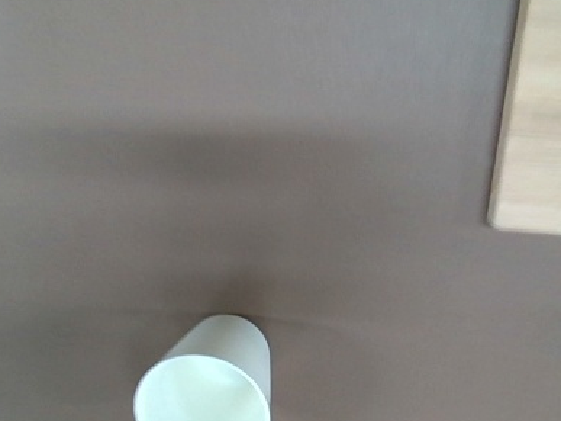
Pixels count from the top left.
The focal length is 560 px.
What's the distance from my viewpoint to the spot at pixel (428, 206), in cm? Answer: 34.2 cm
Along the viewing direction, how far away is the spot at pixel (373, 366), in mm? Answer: 368 mm
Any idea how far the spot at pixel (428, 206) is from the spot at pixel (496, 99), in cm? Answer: 7.1 cm
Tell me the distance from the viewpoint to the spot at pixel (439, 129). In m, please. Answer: 0.333 m
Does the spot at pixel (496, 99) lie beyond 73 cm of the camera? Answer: No
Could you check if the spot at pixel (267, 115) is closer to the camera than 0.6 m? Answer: Yes
